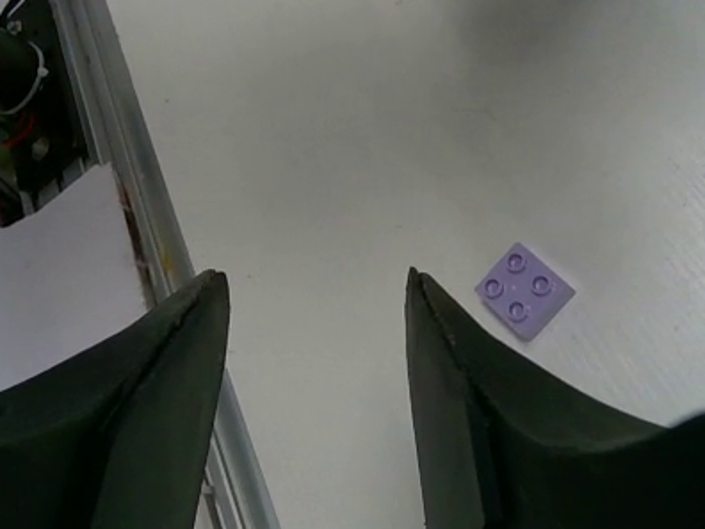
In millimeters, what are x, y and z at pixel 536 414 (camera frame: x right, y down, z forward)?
(20, 16, 77)

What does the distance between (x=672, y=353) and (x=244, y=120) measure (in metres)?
0.295

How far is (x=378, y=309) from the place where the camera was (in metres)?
0.379

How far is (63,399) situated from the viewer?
80mm

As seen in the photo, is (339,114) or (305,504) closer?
(305,504)

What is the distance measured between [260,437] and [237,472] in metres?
0.024

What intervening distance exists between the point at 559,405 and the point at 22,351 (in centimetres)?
51.1

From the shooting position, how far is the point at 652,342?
1.009 feet

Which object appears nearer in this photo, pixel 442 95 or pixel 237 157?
pixel 442 95

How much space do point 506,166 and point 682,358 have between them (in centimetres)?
12.5

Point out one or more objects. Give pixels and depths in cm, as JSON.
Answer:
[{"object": "metal rail", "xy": [114, 146], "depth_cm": 52.5}]

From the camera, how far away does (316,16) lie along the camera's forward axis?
451 millimetres

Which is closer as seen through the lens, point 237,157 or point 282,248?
point 282,248

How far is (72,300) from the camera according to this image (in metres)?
0.498

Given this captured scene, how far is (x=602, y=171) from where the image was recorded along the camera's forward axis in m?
0.335

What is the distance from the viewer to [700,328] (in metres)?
0.299

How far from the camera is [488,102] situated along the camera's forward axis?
1.224ft

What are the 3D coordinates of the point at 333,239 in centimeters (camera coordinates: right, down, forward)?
(-1.1, -1.5, 40.3)
